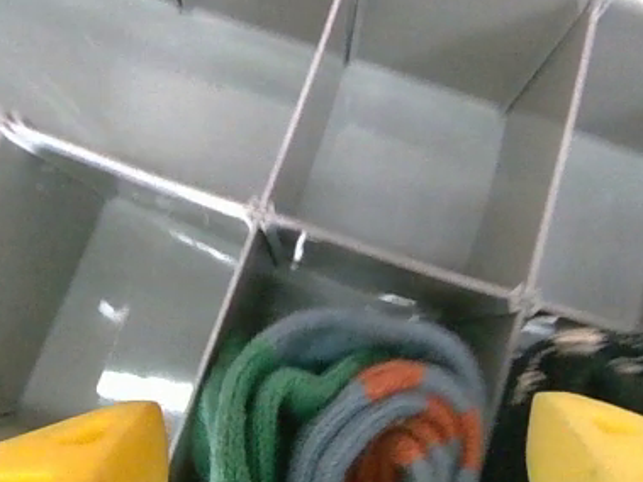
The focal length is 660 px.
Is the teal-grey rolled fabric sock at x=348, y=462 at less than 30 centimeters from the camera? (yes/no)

Yes

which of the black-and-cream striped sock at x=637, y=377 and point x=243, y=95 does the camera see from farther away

Point x=243, y=95, it's more distant.

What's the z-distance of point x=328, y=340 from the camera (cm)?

Somewhere near 12.8 centimeters.

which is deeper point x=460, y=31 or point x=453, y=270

It would be point x=453, y=270.

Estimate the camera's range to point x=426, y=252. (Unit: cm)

22.1 centimeters from the camera.

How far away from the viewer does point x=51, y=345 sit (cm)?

Roughly 21.5 centimeters.

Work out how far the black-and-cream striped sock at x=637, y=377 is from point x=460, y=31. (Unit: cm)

10.6 centimeters

